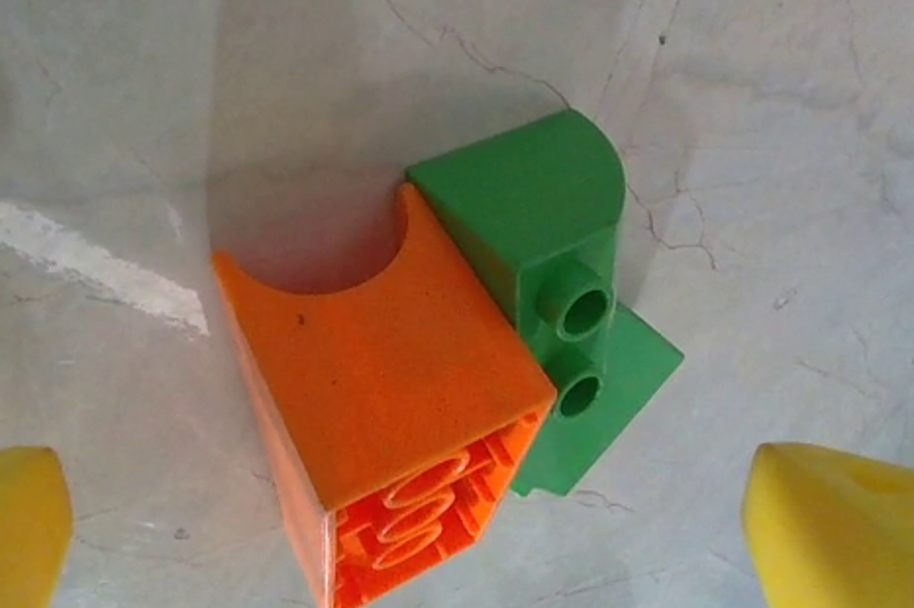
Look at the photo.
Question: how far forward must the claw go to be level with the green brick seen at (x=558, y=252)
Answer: It's 1.6 centimetres.

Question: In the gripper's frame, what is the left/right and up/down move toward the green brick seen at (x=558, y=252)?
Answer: The gripper should go 1.9 centimetres to the right and 2.3 centimetres up.

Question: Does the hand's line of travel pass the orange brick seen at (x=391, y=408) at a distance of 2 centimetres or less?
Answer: yes

